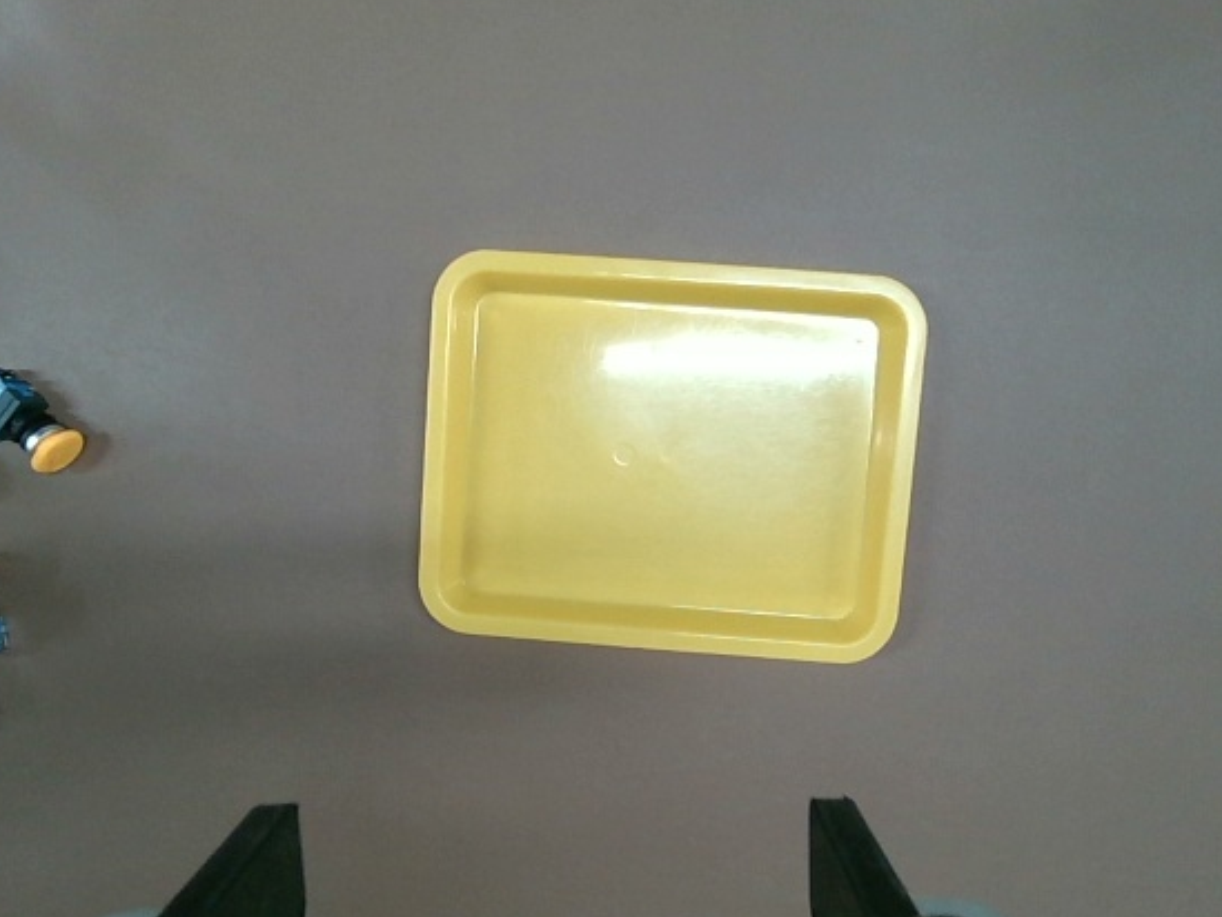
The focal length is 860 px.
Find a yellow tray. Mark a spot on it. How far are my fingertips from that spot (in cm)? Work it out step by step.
Where the fingertips would meet: pixel (556, 815), depth: about 16.4 cm
Yellow tray: pixel (668, 444), depth: about 61.1 cm
Forward = object depth - fingertip depth = 61.1 - 16.4 = 44.7 cm
Right of the fingertips: about 5.0 cm
Down from the fingertips: about -10.1 cm
Distance = sqrt(forward^2 + right^2 + down^2) = sqrt(44.7^2 + 5.0^2 + (-10.1)^2) = 46.1 cm
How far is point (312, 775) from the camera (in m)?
0.646
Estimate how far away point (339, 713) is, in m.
0.641
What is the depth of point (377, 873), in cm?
65.0
